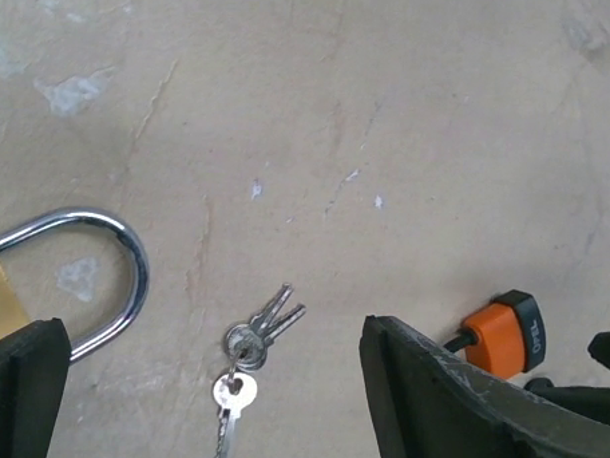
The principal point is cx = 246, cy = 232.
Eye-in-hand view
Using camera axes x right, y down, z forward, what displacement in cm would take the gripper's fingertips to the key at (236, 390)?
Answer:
(0.3, 4.6, 11.0)
